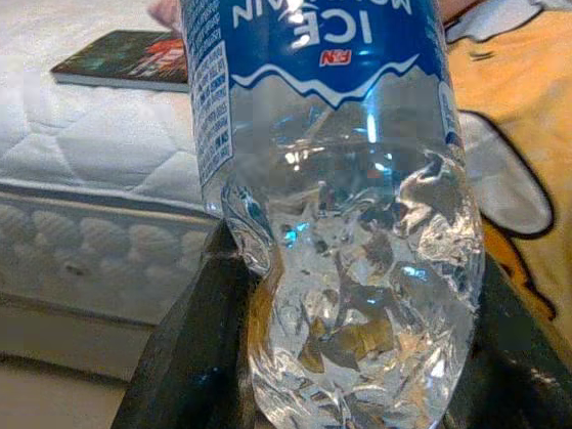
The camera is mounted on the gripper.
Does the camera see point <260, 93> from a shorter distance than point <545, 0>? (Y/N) Y
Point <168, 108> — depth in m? 0.457 m
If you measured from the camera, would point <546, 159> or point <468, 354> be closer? point <468, 354>
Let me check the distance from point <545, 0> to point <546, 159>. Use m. 0.230 m
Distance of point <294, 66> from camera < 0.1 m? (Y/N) Y
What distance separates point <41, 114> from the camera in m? 0.495 m
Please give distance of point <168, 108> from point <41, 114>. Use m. 0.163 m
